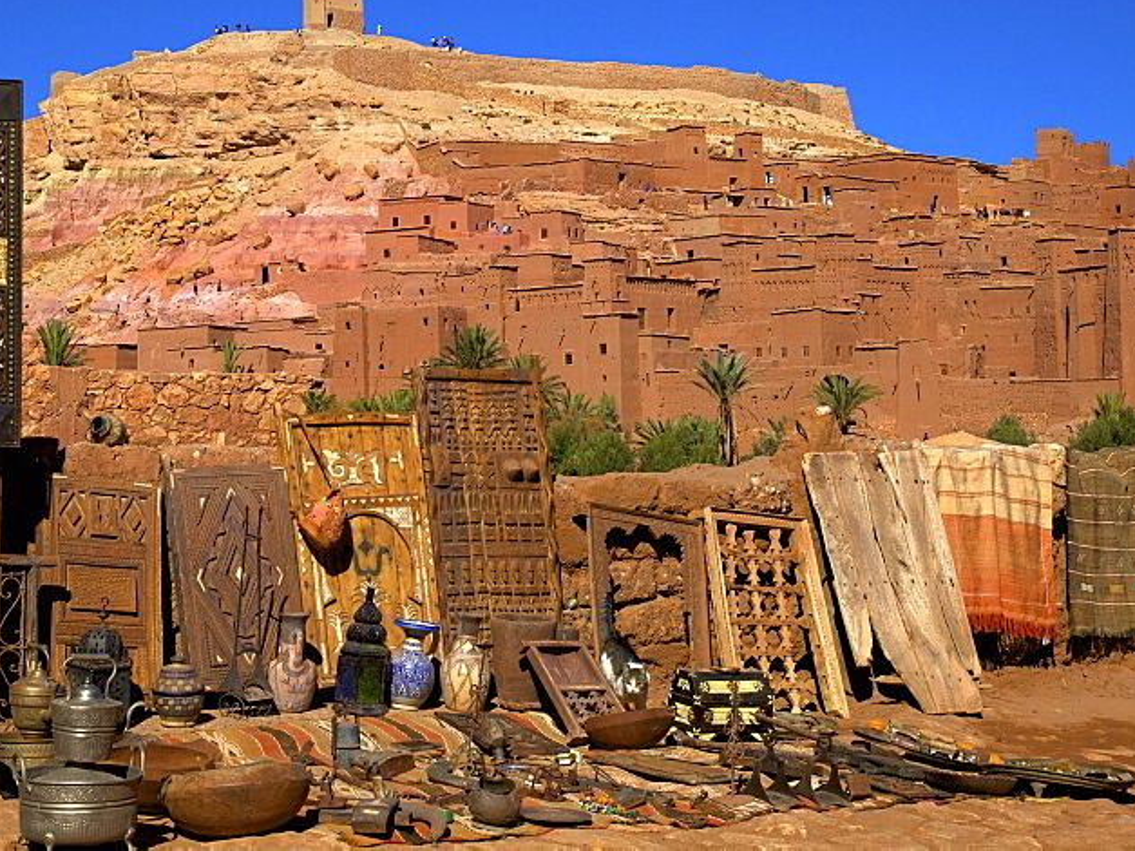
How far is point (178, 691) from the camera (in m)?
8.55
